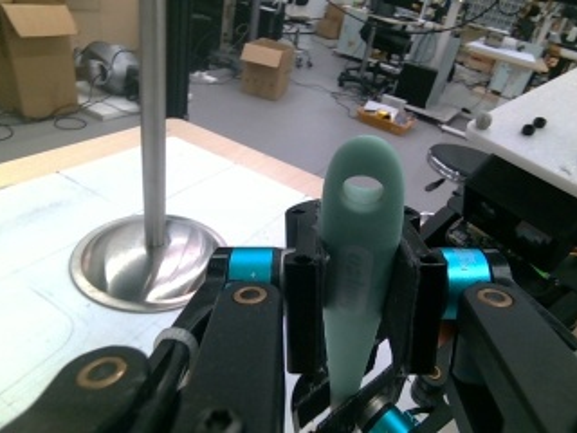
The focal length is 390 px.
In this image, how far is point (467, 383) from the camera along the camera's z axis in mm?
70

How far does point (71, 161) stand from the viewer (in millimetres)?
534

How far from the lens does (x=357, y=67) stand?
3701 mm

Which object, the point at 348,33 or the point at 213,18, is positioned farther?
the point at 348,33

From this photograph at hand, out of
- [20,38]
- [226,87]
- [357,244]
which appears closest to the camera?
[357,244]

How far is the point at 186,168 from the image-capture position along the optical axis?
56.7cm

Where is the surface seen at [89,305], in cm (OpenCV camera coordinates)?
(-16.8, 7.6, 34.1)

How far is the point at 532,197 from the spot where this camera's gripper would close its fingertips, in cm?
7.0

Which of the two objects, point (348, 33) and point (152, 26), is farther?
point (348, 33)

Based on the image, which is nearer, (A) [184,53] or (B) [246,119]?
(A) [184,53]

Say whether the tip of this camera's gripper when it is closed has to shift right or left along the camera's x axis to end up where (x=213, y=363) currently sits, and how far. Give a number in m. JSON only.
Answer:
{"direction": "left", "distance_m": 0.027}

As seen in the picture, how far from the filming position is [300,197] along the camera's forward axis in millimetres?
555

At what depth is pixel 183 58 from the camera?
1.382m

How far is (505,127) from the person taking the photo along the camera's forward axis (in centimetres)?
13.2

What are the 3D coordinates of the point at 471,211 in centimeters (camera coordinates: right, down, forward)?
(7.3, -0.2, 15.1)

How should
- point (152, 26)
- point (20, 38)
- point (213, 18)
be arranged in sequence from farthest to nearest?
point (213, 18) > point (20, 38) > point (152, 26)

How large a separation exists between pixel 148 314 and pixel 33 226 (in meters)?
0.172

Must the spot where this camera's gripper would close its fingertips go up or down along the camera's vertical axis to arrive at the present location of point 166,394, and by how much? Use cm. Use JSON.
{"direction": "down", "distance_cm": 1.7}

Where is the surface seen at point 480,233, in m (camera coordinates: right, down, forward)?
(0.080, 0.007, 0.158)

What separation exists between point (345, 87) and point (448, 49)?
93.9 cm

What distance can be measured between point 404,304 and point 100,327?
0.310 meters

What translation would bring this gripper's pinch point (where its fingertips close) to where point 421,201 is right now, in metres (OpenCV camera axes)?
(0.663, -0.086, 1.852)

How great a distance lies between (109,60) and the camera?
7.535ft

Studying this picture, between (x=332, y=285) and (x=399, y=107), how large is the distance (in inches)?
122.50

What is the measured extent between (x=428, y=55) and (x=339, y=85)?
82.8 centimetres

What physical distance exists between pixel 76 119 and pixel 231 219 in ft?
6.582

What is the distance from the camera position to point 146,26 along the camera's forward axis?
0.280 metres
